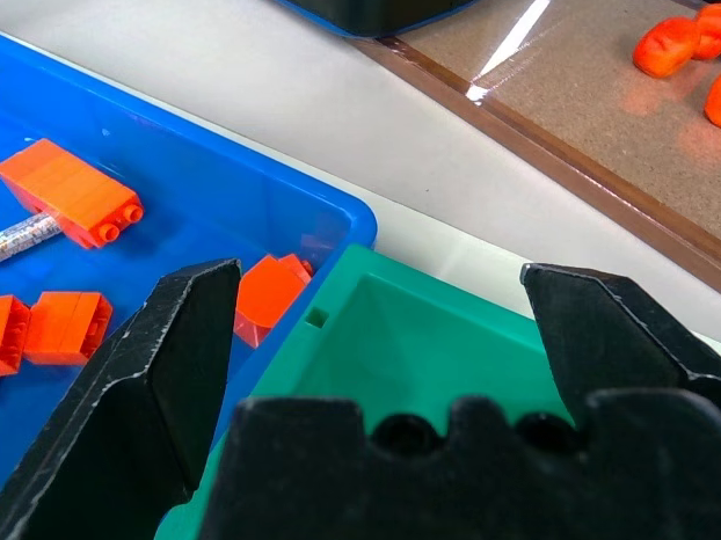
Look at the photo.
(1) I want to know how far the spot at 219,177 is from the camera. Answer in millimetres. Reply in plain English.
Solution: The spot at 219,177 appears at a camera distance of 208 mm.
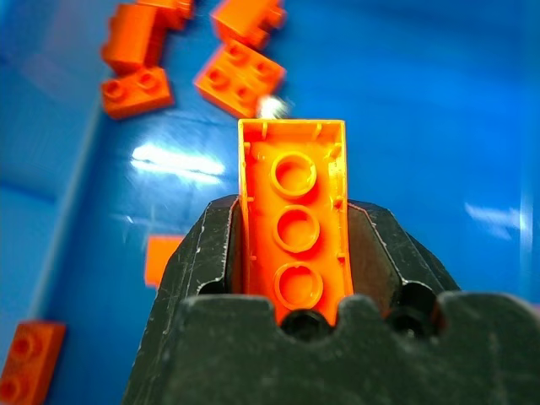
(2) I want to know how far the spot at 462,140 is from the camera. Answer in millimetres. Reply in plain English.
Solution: The spot at 462,140 appears at a camera distance of 156 mm.
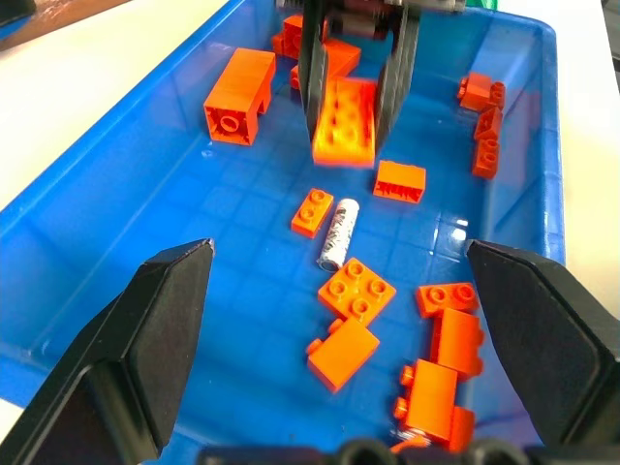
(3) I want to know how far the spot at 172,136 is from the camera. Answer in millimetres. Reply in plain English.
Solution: The spot at 172,136 appears at a camera distance of 237 mm.
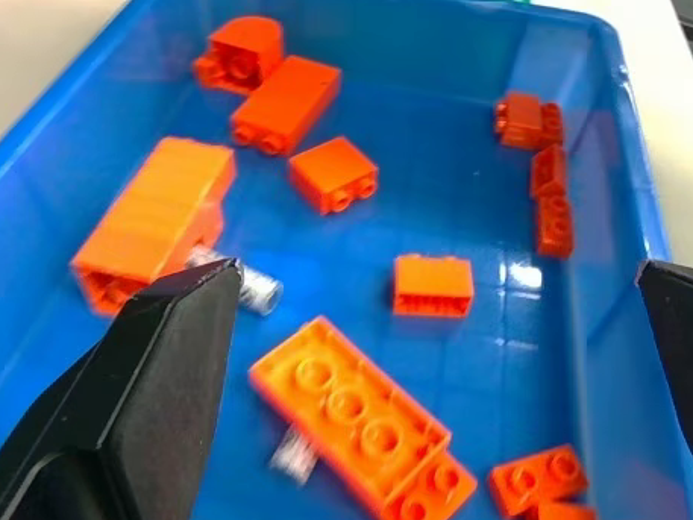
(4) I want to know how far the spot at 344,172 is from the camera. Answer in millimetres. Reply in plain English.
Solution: The spot at 344,172 appears at a camera distance of 264 mm.
